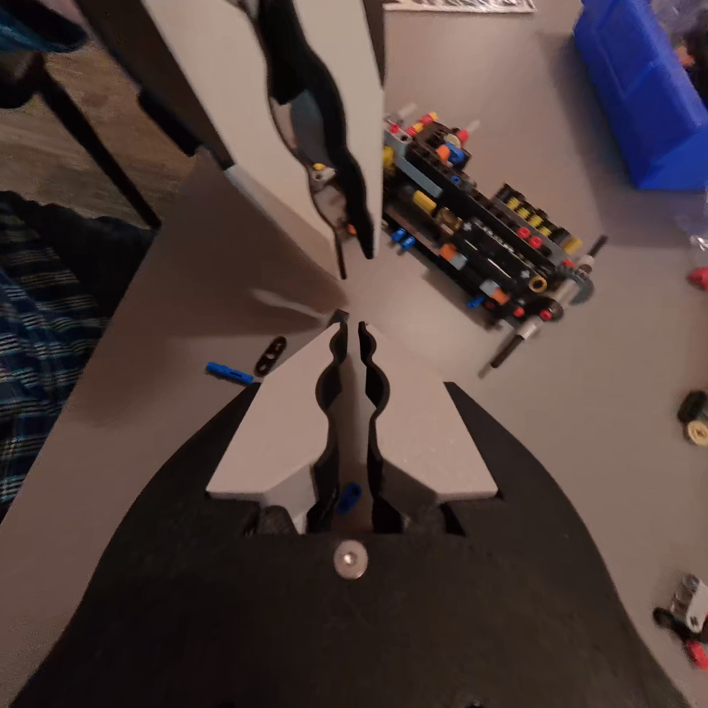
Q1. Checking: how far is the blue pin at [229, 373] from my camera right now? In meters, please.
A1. 0.155 m

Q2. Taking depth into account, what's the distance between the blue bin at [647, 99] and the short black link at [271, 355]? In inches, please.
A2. 11.7 in

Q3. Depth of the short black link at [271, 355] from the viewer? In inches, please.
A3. 6.4 in

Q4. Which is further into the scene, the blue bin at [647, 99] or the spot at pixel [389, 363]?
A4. the blue bin at [647, 99]

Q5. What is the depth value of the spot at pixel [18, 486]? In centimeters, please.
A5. 14.5 cm

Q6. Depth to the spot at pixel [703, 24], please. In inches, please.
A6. 7.8 in

